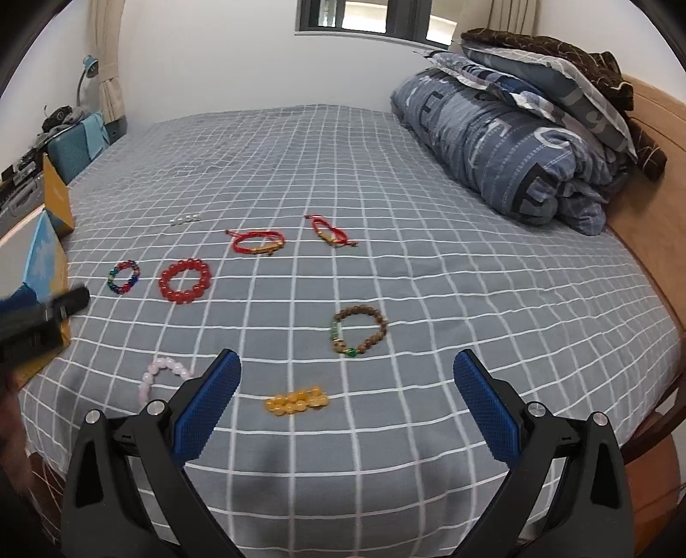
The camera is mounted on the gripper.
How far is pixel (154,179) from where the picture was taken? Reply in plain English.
The range from the camera to pixel (154,179) is 55.6 centimeters.
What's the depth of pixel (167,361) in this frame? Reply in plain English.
Seen from the camera, pixel (167,361) lies at a depth of 20.3 centimeters.
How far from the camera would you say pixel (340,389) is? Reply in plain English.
From the lens, pixel (340,389) is about 22.0 centimeters away.
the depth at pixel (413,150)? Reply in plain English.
Seen from the camera, pixel (413,150) lies at a depth of 80.6 centimeters.
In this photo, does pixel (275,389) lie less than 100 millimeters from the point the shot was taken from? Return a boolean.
False
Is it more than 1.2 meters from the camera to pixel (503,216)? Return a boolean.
False
